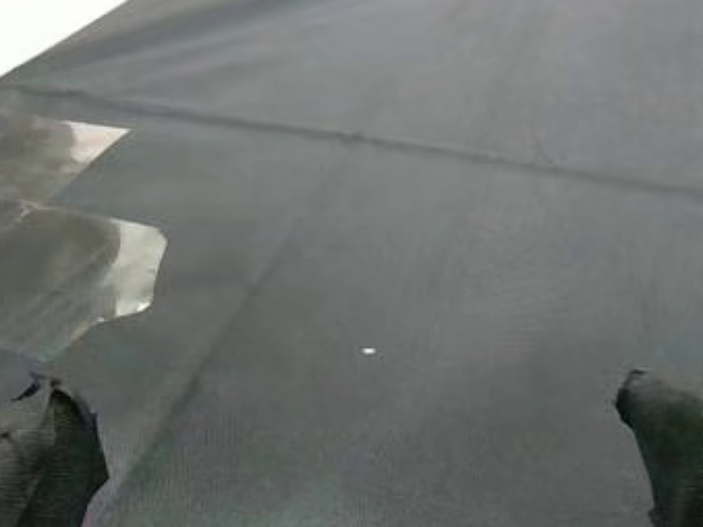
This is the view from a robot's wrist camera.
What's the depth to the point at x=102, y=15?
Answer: 39.7 centimeters
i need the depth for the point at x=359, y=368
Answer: 20.2 centimeters
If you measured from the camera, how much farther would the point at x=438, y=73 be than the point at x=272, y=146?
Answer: 4.5 centimeters
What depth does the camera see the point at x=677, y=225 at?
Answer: 24.7 centimeters
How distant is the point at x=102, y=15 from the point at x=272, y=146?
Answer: 15.6 centimeters
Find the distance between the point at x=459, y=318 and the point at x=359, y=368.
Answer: 3.2 centimeters
